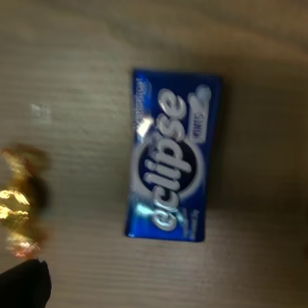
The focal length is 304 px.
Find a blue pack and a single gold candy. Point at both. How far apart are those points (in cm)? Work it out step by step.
Blue pack: pixel (174, 167), depth ≈ 13.4 cm
Single gold candy: pixel (17, 204), depth ≈ 15.0 cm
Difference in the image plane ≈ 8.1 cm
Depth difference = 15.0 − 13.4 = 1.6 cm
Total distance = √(difference in the image plane² + depth difference²) = √(8.1² + 1.6²) = 8.3 cm
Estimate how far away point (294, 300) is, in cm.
17.7
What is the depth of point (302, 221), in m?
0.17
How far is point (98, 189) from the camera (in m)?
0.16
